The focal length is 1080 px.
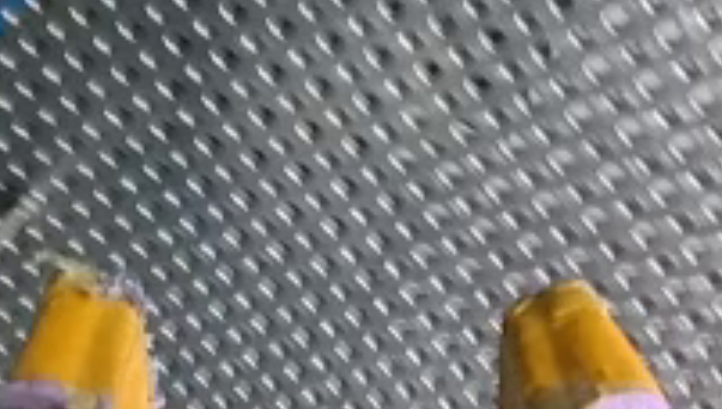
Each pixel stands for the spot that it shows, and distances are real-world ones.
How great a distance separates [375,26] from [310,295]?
132mm

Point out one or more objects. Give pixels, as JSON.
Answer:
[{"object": "cable", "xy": [16, 1]}]

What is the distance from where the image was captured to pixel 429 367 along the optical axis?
0.49 m

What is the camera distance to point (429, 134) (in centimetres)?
43.4

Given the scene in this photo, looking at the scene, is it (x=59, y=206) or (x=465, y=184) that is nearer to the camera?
(x=465, y=184)

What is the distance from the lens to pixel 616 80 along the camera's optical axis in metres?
0.41

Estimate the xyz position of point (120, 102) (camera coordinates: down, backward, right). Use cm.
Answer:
(-4.3, -44.9, -10.1)

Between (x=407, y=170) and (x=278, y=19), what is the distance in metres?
0.08

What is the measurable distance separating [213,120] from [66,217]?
0.09 meters

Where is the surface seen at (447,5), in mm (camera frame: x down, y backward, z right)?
(-75, -407, 33)

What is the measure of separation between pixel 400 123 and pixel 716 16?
12.4cm

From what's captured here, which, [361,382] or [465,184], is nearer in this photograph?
[465,184]

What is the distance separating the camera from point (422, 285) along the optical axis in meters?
0.47

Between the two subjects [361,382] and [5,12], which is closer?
[5,12]

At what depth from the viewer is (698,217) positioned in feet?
1.42

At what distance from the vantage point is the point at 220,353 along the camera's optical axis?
19.86 inches

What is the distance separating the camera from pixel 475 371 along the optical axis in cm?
48.5

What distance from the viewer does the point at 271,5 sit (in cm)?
41.8
